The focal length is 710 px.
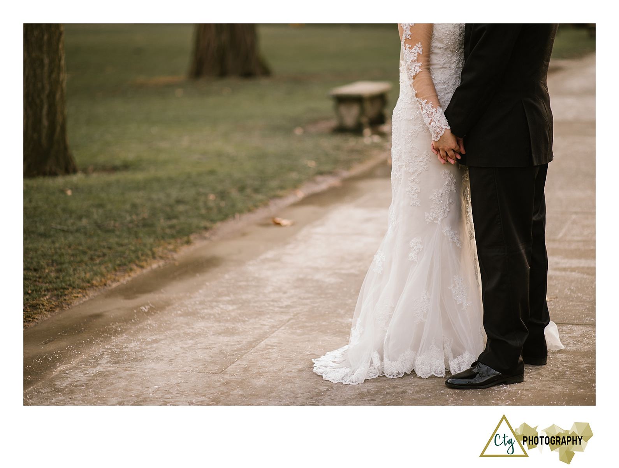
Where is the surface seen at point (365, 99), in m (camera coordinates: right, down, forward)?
(0.90, -2.15, 11.37)

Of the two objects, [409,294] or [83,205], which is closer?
[409,294]

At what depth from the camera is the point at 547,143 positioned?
3.23 m

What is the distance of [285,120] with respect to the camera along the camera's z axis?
12.6m

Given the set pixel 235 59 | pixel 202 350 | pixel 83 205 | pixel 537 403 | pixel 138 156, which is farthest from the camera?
pixel 235 59

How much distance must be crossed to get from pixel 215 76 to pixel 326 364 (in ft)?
56.4

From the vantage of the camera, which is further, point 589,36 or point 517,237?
point 589,36

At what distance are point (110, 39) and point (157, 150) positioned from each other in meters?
20.6

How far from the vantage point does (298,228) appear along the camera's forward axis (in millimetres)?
6375

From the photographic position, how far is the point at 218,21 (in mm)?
3545

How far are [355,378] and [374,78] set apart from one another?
15124mm

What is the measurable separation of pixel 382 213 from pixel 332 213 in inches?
18.9

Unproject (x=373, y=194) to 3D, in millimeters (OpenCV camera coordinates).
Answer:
(677, -416, 7527)

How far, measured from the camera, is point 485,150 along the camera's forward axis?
3.17 metres

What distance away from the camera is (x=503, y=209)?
10.4 ft

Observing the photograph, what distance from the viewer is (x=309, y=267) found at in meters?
5.28

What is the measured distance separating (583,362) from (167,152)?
24.6ft

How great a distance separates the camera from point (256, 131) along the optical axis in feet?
38.4

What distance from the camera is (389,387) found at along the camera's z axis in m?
3.30

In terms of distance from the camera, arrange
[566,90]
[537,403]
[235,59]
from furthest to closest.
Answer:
[235,59] > [566,90] > [537,403]

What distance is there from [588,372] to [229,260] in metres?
2.91

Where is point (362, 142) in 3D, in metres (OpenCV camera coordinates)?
(0.79, -1.37, 10.62)

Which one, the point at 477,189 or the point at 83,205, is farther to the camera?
the point at 83,205
